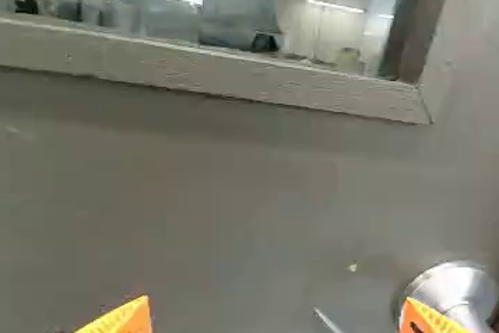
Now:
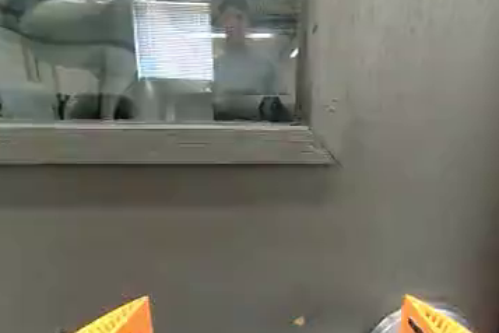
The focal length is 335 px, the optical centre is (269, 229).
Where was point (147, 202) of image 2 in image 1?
[242, 137]
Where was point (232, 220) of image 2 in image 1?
[319, 165]
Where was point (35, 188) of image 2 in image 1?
[132, 106]
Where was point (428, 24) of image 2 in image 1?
out of view
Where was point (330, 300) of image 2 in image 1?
[385, 250]
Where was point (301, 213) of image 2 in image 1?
[382, 167]
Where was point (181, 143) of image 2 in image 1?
[295, 82]
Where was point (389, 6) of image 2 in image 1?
out of view
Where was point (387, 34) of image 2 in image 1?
out of view
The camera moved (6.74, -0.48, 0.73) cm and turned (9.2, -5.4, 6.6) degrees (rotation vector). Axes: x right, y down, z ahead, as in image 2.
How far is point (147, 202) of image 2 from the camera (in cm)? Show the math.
Same point in image 1: (242, 137)
Lens distortion: small
Corrected for the turn = (242, 137) rotated by (-9.2, 5.4, -6.6) degrees = (267, 195)
Shift in x = 267 − 147 = 120 px
Pixels from centre = 267 − 269 = -2 px
Depth = (focal length × move right − pixels from centre × move ahead) ÷ shift = (335 × 6.74 − (-2) × 0.73) ÷ 120 = (2257.9 − (-1.46)) ÷ 120 = 2259.36 ÷ 120 = 18.8 cm
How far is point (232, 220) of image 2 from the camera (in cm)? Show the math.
Same point in image 1: (319, 165)
Lens distortion: small
Corrected for the turn = (319, 165) rotated by (-9.2, 5.4, -6.6) degrees = (346, 212)
Shift in x = 346 − 232 = 114 px
Pixels from centre = 346 − 269 = 77 px
Depth = (focal length × move right − pixels from centre × move ahead) ÷ shift = (335 × 6.74 − 77 × 0.73) ÷ 114 = (2257.9 − 56.21) ÷ 114 = 2201.69 ÷ 114 = 19.3 cm
